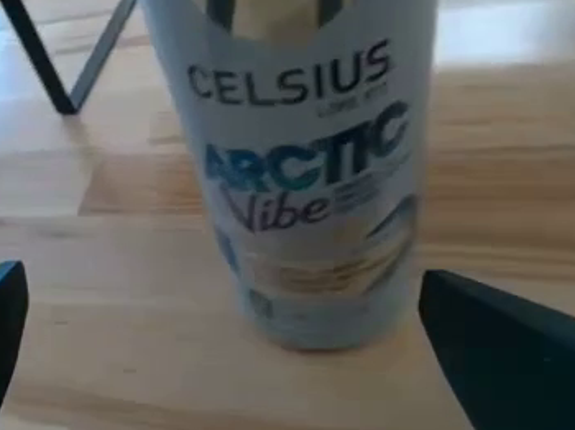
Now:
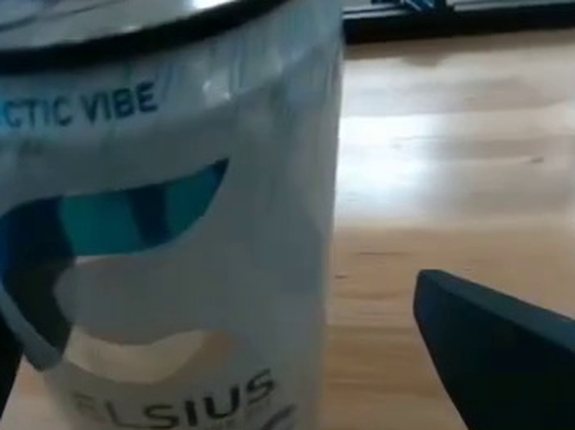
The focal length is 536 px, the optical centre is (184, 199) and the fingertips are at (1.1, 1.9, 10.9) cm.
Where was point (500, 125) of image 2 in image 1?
out of view
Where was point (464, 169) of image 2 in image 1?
out of view
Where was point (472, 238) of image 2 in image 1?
out of view
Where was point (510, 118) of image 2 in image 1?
out of view
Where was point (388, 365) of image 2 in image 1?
[486, 178]
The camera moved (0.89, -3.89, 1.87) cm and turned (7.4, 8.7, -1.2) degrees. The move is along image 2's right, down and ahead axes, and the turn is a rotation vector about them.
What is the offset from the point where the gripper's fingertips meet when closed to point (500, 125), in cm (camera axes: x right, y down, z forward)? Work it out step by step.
Match in image 1: out of view, so can't triangulate
Depth by eye ≈ 29.4 cm
Right of the camera ≈ 17.5 cm
Down from the camera ≈ -4.1 cm
From the fingertips = (right, down, depth) - fingertips = (17.5, -4.1, 29.4) - (1.1, 1.9, 10.9) = (16.4, -6.0, 18.5) cm
Would the fingertips close on that exact spot? no
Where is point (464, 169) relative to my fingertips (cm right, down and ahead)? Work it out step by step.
Match in image 1: out of view, so can't triangulate
Depth by eye ≈ 26.9 cm
Right of the camera = (x - centre x) · depth / focal length = (464 - 184) · 26.9 / 536 = 14.1 cm
Down from the camera = (y - centre y) · depth / focal length = (169 - 199) · 26.9 / 536 = -1.5 cm
From the fingertips = (right, down, depth) - fingertips = (14.1, -1.5, 26.9) - (1.1, 1.9, 10.9) = (13.0, -3.4, 16.0) cm
Would the fingertips close on that exact spot? no
